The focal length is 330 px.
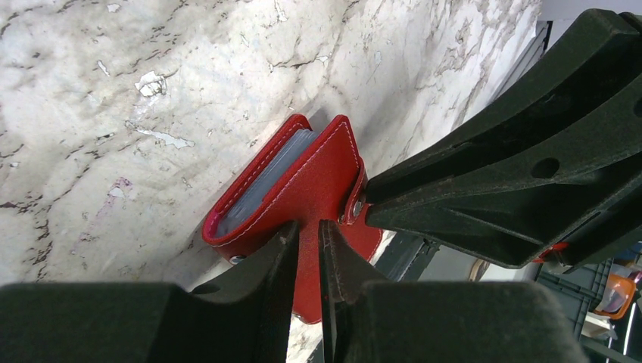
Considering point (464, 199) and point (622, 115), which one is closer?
point (622, 115)

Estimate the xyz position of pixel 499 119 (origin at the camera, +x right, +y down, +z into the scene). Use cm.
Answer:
(7.7, -2.9, 14.4)

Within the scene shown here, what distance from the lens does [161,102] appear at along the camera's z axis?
10.4cm

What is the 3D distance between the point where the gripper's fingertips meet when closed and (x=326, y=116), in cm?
5.9

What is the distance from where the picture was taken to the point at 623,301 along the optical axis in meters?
2.039

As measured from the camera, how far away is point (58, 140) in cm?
8.6

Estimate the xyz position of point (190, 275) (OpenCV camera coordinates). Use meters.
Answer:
(-0.055, 0.037, 0.134)

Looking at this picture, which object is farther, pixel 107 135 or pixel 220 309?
pixel 107 135

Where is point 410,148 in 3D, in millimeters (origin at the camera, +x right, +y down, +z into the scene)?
(70, -30, 266)

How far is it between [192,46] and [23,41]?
4.2 cm

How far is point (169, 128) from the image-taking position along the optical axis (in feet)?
0.354

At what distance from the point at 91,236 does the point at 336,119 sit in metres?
0.103

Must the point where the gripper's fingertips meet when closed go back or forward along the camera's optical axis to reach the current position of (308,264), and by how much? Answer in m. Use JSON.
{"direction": "forward", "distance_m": 0.018}

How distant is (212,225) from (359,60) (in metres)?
0.115

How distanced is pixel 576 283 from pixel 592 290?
9.1 cm

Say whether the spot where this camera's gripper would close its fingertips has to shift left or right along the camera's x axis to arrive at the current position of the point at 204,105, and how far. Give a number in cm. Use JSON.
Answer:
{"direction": "left", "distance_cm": 3.5}

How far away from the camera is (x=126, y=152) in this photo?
0.328ft

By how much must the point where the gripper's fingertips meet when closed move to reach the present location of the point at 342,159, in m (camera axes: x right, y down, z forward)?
(0.016, -0.031, 0.010)

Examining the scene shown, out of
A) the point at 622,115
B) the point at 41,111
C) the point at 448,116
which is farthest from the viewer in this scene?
the point at 448,116

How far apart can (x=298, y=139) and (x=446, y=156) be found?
71 millimetres

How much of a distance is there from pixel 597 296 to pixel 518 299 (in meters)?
2.779

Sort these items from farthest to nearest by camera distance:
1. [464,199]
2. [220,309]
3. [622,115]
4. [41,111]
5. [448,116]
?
1. [448,116]
2. [464,199]
3. [622,115]
4. [41,111]
5. [220,309]

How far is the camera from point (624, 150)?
0.334 ft

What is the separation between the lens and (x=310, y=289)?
17.6cm

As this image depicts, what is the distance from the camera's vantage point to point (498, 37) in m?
0.355

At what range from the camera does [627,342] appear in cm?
212.6
